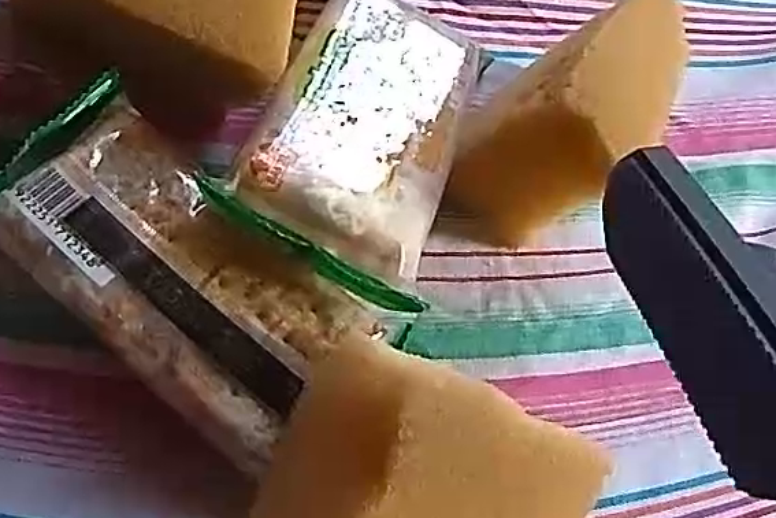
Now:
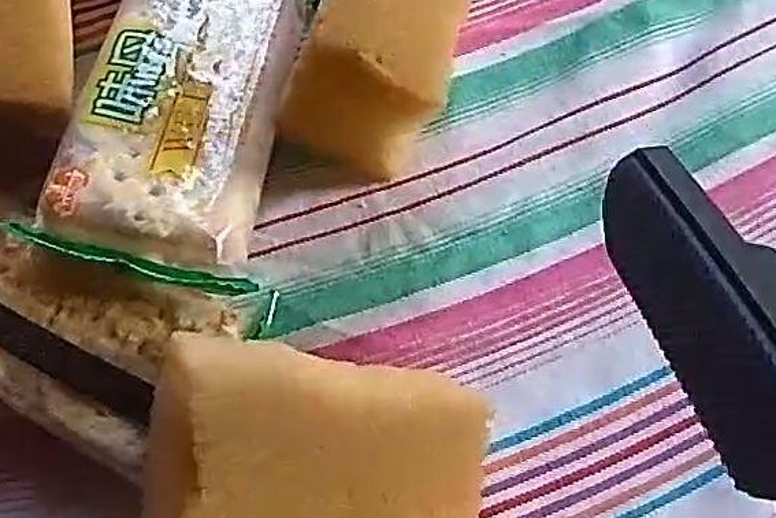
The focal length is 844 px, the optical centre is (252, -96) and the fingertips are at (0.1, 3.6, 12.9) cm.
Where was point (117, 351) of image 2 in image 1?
[264, 333]
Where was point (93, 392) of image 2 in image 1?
[234, 368]
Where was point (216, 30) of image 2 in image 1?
[414, 61]
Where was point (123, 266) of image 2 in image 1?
[305, 252]
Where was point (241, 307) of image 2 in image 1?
[391, 323]
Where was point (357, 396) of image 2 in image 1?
[532, 424]
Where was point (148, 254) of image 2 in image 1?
[328, 247]
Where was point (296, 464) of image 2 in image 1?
[466, 478]
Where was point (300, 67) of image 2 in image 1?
[477, 123]
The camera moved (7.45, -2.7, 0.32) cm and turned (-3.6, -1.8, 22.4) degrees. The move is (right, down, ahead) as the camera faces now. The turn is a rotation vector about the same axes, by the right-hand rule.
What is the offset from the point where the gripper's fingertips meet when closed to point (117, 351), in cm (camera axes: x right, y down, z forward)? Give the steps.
Match in image 1: (264, 333)
Lens distortion: too large to triangulate
Depth ≈ 17.5 cm
Right of the camera ≈ -3.1 cm
Down from the camera ≈ 10.4 cm
From the fingertips = (right, down, depth) - fingertips = (-3.1, 10.4, 17.5) - (0.1, 3.6, 12.9) = (-3.2, 6.8, 4.6) cm
Between the fingers? no
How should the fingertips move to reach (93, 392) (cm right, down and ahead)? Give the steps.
Match in image 1: (234, 368)
Lens distortion: too large to triangulate
Depth ≈ 16.7 cm
Right of the camera ≈ -3.6 cm
Down from the camera ≈ 11.1 cm
From the fingertips = (right, down, depth) - fingertips = (-3.6, 11.1, 16.7) - (0.1, 3.6, 12.9) = (-3.7, 7.5, 3.8) cm
Between the fingers? no
